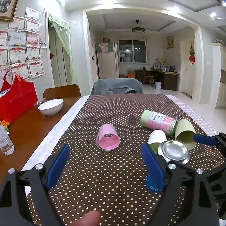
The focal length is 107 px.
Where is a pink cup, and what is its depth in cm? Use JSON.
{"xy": [107, 138], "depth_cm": 31.5}
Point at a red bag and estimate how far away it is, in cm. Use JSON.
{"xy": [15, 101], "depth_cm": 58.6}
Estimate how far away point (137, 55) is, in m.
4.30
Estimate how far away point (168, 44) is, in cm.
330.4
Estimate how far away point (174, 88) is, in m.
3.38
